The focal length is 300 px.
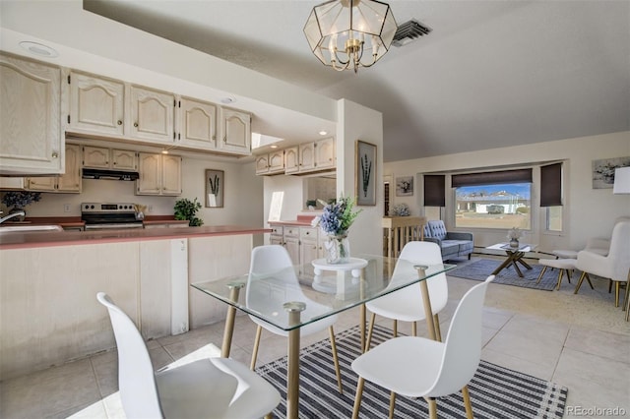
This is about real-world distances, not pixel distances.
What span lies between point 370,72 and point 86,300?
406 centimetres

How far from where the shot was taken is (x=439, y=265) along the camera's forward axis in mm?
2037

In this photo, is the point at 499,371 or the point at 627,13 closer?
the point at 499,371

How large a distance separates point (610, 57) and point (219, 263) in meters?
5.15

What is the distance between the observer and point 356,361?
123cm

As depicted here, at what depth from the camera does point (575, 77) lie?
13.0 ft

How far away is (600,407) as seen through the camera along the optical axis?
1635 mm

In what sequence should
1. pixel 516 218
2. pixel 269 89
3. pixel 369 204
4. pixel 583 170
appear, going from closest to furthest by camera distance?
pixel 269 89, pixel 369 204, pixel 583 170, pixel 516 218

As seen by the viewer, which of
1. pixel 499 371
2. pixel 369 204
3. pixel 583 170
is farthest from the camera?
pixel 583 170

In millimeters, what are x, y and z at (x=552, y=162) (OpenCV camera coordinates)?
(4521, -889, 5695)

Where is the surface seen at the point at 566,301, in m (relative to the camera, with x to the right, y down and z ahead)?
(2.94, 1.08, 3.50)

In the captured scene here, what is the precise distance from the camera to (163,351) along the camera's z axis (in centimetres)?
229

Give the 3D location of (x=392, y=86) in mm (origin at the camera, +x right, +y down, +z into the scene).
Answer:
(1161, -1856, 4500)

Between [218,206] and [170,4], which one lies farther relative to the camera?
[218,206]

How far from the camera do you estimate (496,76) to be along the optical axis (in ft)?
13.5

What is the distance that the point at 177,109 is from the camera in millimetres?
2701

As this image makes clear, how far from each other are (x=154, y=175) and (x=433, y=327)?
5128 mm

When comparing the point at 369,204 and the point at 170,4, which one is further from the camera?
the point at 369,204

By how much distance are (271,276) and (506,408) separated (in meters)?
1.48

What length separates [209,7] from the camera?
2518 mm

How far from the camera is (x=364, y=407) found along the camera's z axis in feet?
5.36

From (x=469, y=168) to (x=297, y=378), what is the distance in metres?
6.58

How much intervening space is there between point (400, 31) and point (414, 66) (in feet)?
3.53
